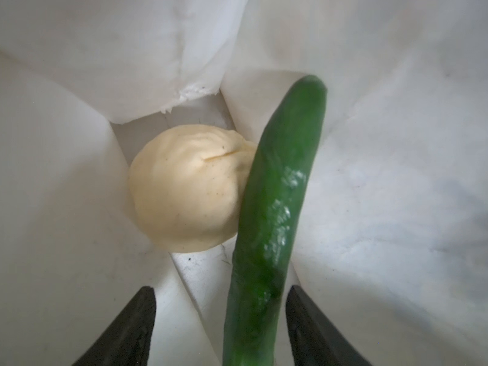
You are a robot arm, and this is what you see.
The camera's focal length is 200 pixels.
Input: Looking through the gripper camera, what's the vertical distance between the gripper's aim line and the dark green cucumber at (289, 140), in inches?
Output: up: 2.6
Input: what's the forward distance to the dark green cucumber from the fingertips along the tool axis
(Unit: inches) Leave out the unit.
Output: 0.7
Input: For alignment with the dark green cucumber, would you move the gripper left or right?
Output: right
